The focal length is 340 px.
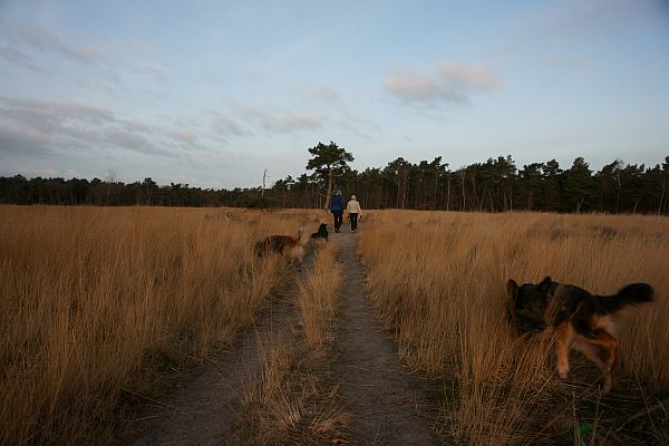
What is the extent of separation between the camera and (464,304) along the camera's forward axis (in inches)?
157

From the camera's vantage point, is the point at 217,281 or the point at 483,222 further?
the point at 483,222

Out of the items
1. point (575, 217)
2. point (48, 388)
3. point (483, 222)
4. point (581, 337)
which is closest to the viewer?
point (48, 388)

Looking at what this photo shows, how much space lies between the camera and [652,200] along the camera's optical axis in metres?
42.2

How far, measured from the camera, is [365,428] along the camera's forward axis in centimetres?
236

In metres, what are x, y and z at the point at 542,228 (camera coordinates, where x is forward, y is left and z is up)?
(13.19, -8.14, -0.20)

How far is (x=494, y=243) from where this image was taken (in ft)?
25.5

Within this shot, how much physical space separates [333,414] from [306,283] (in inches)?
179

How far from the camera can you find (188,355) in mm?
3479

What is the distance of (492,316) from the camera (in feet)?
11.6

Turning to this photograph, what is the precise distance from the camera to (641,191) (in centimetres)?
4181

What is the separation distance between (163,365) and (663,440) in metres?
3.75

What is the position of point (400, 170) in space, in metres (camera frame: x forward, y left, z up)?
(69.75, -13.73, 10.96)

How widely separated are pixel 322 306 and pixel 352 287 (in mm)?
2012

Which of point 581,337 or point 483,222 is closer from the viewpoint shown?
point 581,337

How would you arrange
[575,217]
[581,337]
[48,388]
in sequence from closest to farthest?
[48,388] < [581,337] < [575,217]

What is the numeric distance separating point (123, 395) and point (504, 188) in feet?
207

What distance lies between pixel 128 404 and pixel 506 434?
271 centimetres

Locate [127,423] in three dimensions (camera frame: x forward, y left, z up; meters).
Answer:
(2.39, 1.47, -1.42)

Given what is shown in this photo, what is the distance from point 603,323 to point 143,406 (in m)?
3.68

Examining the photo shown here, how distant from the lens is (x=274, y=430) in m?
2.22

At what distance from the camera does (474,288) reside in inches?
182
